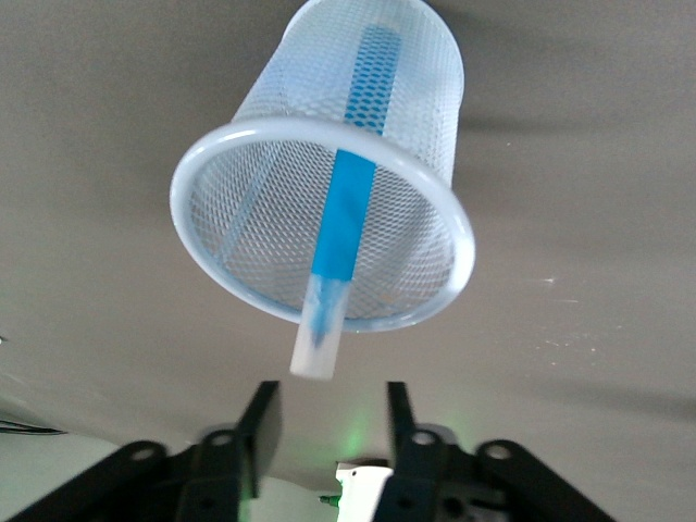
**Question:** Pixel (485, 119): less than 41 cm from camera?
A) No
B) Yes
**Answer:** B

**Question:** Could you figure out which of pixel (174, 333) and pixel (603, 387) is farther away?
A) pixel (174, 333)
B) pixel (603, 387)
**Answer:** A

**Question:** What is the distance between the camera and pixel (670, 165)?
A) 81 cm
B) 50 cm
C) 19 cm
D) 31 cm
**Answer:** C

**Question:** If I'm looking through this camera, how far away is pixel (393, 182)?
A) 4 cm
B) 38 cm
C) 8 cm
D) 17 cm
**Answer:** D

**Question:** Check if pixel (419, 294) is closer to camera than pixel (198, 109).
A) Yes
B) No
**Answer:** A

